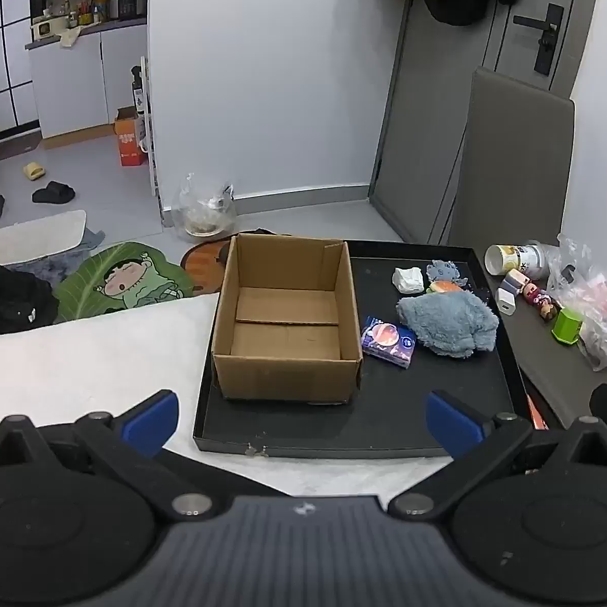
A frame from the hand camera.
Operator: To reach the purple tissue pack, does the cardboard box at (287,322) need to go left or right, judging by the image? Answer in JSON.
Robot: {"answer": "right"}
Operator: What horizontal direction, left or right, takes the cardboard box at (287,322) to the black tray at (380,423) in this picture? Answer in JSON.
Robot: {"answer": "right"}
Operator: With the gripper fingers opening to 2.5 inches, is the fluffy blue-grey cloth at (454,324) too wide to fit between them? Answer in JSON.
Robot: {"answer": true}
Operator: On the image's horizontal axis, does the cardboard box at (287,322) fall left or right of the fluffy blue-grey cloth at (454,324)? Answer in JSON.
Robot: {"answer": "left"}
Operator: Assuming the fluffy blue-grey cloth at (454,324) stays put, should the black tray at (380,423) be carried down or up in the picture to reach it? Answer in JSON.
Robot: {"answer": "up"}
